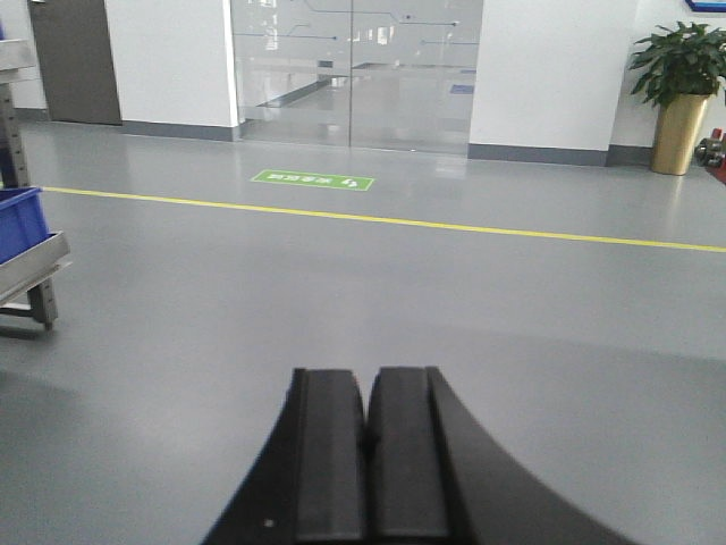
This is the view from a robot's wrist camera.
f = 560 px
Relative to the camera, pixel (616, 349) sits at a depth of 1.86 m.
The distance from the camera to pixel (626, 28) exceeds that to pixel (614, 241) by 1.05 m.
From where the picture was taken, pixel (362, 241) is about 2.68 m away.
